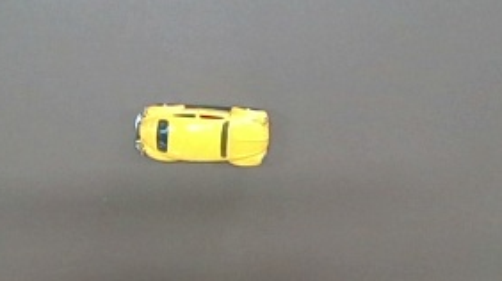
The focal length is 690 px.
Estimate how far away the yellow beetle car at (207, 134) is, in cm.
56.5
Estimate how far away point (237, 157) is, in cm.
56.5
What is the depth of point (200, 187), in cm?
59.3
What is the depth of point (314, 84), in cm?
57.9
